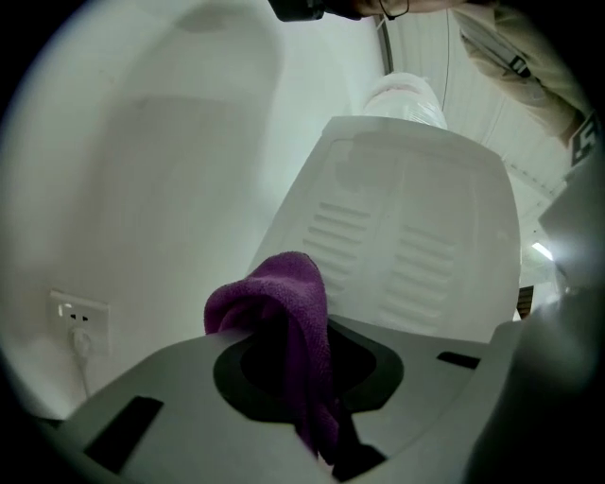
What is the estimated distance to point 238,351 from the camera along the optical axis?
62 millimetres

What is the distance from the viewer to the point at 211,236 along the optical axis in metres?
0.19

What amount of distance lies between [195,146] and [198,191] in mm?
59

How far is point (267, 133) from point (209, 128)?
0.11m

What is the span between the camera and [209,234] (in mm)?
190

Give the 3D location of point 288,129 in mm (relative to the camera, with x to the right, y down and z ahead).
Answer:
(-31, -242, 256)

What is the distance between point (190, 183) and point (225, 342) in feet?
0.61

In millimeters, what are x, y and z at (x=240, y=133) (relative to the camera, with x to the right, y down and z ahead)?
(-97, -169, 179)

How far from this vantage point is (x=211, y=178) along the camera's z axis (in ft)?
0.55

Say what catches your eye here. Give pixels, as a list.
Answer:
- cloth [280,292]
- water dispenser [416,236]
- white wall socket [80,312]

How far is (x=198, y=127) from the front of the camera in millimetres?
127

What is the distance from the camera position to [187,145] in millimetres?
127

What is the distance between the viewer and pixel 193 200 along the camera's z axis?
0.16 metres

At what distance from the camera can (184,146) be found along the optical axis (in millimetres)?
126
